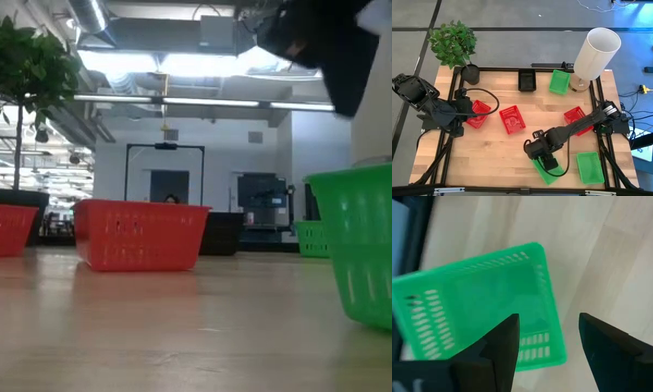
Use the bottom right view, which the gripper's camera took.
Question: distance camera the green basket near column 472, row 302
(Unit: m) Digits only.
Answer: 0.222

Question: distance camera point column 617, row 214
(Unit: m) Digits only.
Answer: 0.179

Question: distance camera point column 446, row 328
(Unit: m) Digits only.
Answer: 0.223

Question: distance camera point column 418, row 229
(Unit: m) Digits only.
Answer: 0.213

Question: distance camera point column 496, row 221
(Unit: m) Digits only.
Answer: 0.201

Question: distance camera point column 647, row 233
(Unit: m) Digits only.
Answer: 0.178

